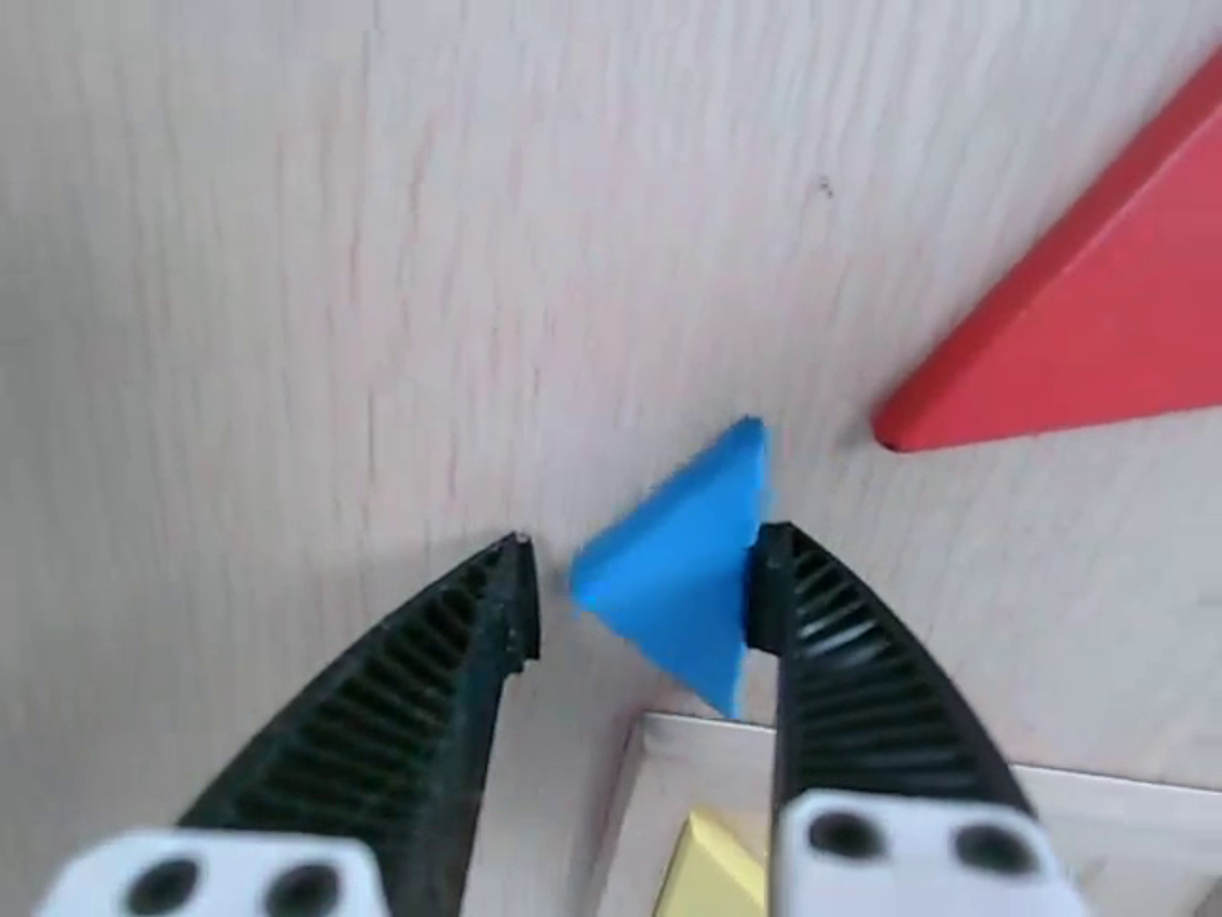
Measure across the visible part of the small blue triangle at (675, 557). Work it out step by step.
True span ≈ 2.3 cm
Opposite edges: (586, 545), (748, 568)
Span in the image = √((748 − 586)² + (568 − 545)²) = 164 px
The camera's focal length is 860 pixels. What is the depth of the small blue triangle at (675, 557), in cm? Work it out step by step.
Distance from the camera = focal length × true span ÷ span in the image = 860 × 2.3 ÷ 164 = 12.1 cm
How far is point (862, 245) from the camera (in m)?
0.103
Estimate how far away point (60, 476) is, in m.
0.117
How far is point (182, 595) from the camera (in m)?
0.127
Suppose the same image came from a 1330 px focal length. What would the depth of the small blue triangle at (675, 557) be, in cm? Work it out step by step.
Distance from the camera = focal length × true span ÷ span in the image = 1330 × 2.3 ÷ 164 = 18.7 cm
